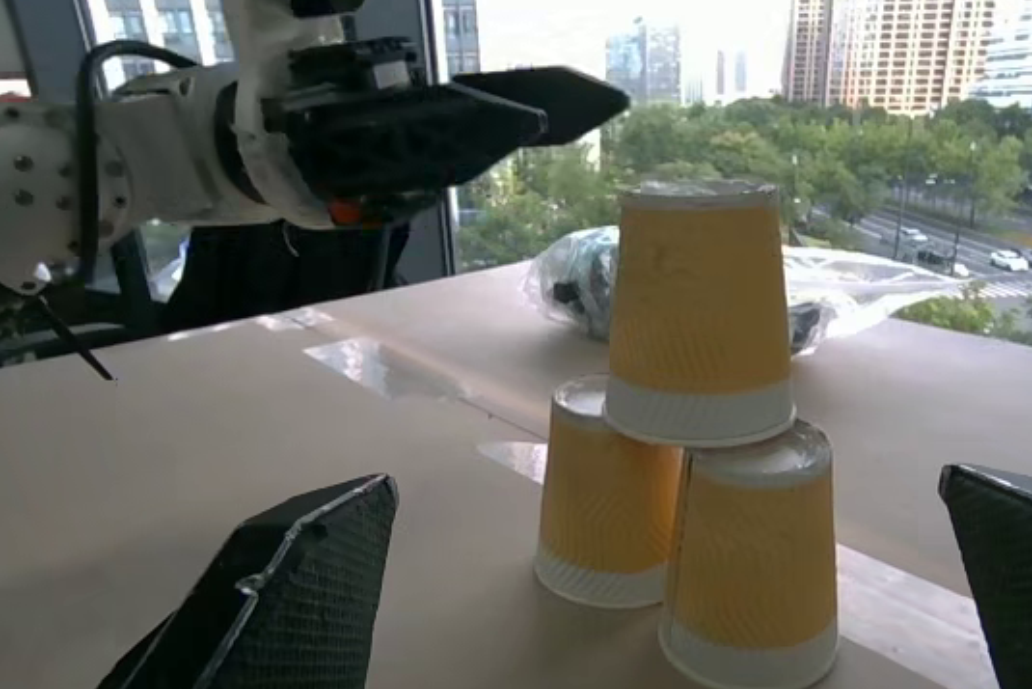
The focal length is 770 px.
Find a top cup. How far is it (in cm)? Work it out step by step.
Position in the image: (701, 325)
Edges: (614, 314), (786, 314)
Apparent size = 786 - 614 = 172 px
True size ~ 5.9 cm
Distance = focal length * true size / apparent size = 770 * 5.9 / 172 = 26.4 cm
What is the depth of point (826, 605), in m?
0.275
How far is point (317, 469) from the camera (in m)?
0.442
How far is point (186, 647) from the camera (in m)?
0.063
